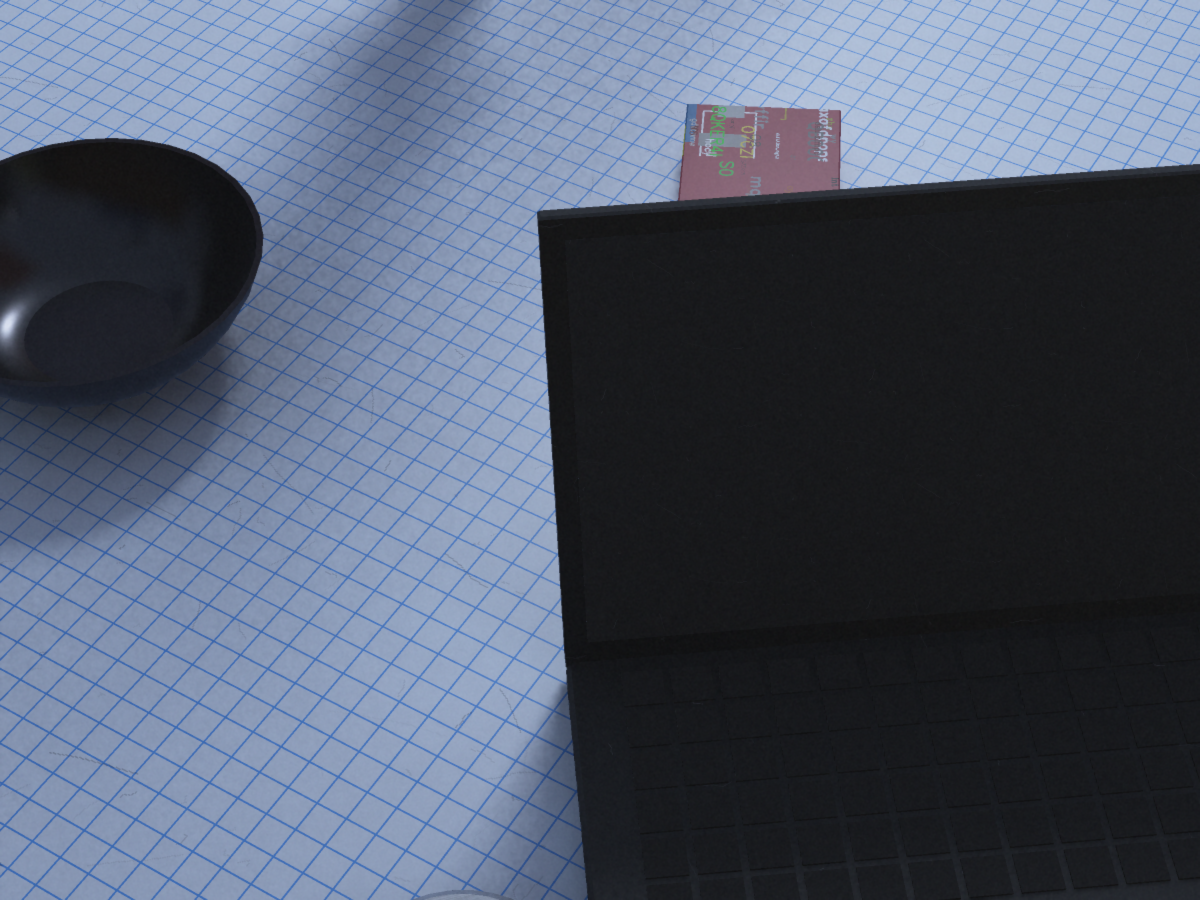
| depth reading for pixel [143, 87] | 43 in |
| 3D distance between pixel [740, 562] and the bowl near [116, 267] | 14 in |
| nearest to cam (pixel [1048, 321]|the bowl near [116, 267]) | Pixel [1048, 321] |
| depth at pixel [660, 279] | 30 in |
